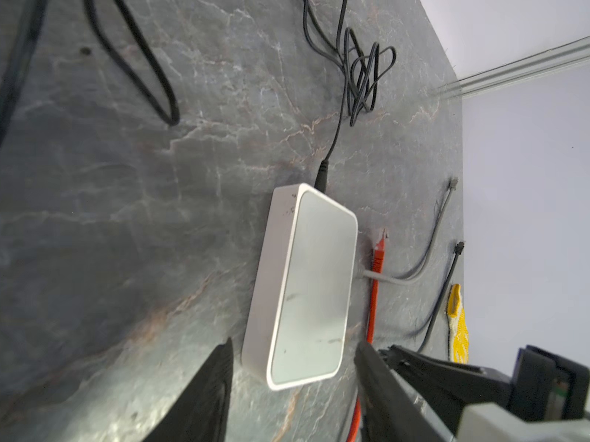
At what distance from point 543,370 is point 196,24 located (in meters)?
0.26

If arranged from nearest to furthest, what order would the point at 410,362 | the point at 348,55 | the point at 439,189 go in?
the point at 410,362 → the point at 348,55 → the point at 439,189

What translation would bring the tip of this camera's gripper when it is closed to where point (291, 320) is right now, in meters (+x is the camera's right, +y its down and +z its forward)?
(0.001, 0.001, 0.041)

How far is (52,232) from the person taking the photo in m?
0.08

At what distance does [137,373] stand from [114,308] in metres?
0.03

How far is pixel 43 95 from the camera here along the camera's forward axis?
8.0cm

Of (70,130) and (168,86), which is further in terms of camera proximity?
(168,86)

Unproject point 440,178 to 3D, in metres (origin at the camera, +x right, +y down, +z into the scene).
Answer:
(0.256, -0.071, 0.448)

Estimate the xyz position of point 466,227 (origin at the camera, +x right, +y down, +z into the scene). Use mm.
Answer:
(447, 16, 663)

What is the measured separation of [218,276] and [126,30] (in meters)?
0.11

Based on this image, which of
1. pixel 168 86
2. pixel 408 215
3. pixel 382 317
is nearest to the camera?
pixel 168 86

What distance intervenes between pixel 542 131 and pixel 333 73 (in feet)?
2.12

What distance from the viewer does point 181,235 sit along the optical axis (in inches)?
4.49

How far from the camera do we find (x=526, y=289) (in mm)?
592

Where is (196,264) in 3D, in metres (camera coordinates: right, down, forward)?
(-0.047, 0.019, 0.119)

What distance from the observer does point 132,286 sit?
3.91 inches

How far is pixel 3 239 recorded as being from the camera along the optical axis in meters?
0.07

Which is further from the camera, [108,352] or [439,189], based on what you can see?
[439,189]

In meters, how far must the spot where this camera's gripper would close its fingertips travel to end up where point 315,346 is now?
0.06

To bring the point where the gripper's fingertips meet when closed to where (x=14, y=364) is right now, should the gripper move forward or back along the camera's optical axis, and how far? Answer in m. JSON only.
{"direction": "back", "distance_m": 0.019}

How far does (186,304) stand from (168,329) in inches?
0.46

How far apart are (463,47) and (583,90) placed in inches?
10.44

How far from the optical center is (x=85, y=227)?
8.9cm

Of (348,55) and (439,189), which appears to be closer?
(348,55)

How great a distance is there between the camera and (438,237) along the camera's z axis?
0.44 m

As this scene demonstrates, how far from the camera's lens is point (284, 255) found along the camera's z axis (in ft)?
0.44

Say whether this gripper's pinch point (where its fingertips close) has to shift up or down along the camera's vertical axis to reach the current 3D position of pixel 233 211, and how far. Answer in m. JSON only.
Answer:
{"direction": "up", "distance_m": 0.054}
